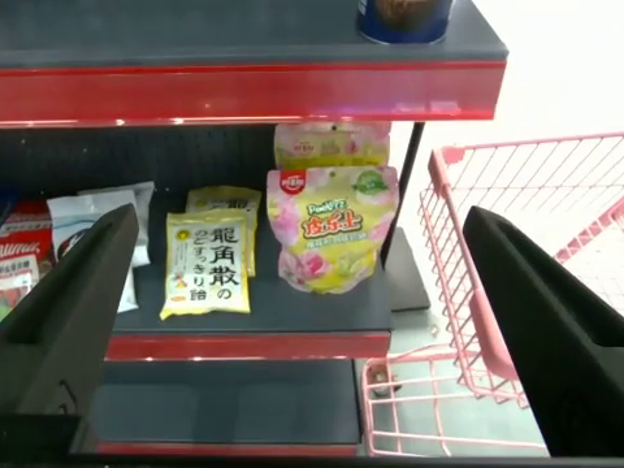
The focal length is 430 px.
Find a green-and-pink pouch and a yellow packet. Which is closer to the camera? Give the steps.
Green-and-pink pouch: pixel (330, 229), depth: about 58.1 cm
Yellow packet: pixel (211, 267), depth: about 66.5 cm
Comparison: 58.1 < 66.5
Answer: green-and-pink pouch
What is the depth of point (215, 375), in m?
0.95
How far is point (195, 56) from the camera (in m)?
0.29
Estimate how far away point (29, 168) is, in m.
0.74
